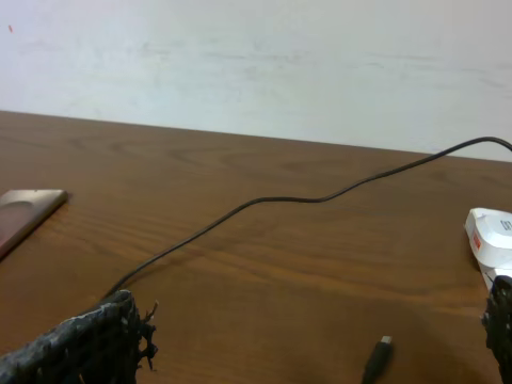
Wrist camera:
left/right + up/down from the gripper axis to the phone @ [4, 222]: left by 13.3 inches / down by 4.8 inches
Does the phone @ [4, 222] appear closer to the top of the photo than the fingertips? yes
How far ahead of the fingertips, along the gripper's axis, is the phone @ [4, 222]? 10.2 inches
